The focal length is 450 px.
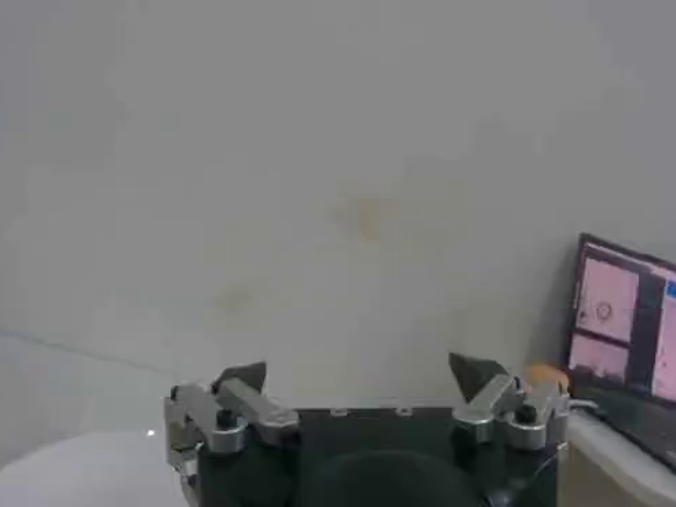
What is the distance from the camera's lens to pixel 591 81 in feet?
2.305

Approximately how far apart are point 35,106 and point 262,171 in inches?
12.50

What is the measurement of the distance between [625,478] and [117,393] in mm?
602

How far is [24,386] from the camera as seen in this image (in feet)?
1.757

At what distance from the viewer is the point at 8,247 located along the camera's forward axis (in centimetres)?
62.2

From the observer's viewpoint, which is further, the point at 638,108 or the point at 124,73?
the point at 638,108

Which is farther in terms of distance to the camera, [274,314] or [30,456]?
[274,314]

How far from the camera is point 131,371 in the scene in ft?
2.126

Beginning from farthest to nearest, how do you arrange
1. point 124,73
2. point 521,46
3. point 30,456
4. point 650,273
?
point 650,273 → point 521,46 → point 124,73 → point 30,456

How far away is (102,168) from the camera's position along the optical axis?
0.624m

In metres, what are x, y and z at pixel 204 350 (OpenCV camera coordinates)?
(-0.203, 0.148, 0.680)

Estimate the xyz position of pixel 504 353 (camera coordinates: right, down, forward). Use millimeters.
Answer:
(284, 171, 762)

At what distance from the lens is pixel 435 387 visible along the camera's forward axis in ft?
2.466

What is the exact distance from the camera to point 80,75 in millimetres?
608

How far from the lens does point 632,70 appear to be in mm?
711

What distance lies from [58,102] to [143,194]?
0.165 meters

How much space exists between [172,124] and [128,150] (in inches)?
2.80

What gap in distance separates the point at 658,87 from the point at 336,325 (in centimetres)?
64.8

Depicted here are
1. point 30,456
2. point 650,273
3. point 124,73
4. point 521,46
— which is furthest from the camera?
point 650,273

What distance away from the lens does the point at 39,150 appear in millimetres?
616

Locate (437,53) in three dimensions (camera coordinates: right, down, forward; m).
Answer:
(0.145, -0.293, 0.659)

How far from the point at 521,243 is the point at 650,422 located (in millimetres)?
329

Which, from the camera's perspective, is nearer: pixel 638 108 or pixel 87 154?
pixel 87 154
